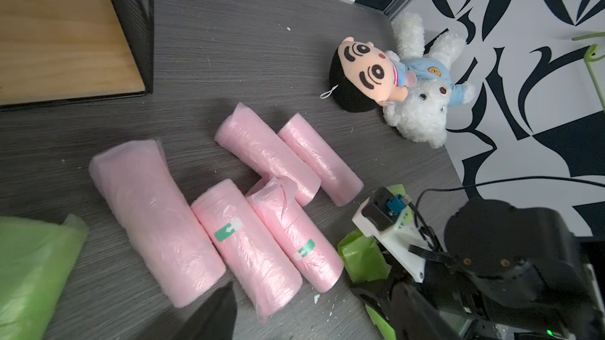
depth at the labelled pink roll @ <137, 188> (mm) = 196
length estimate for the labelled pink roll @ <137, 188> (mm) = 138
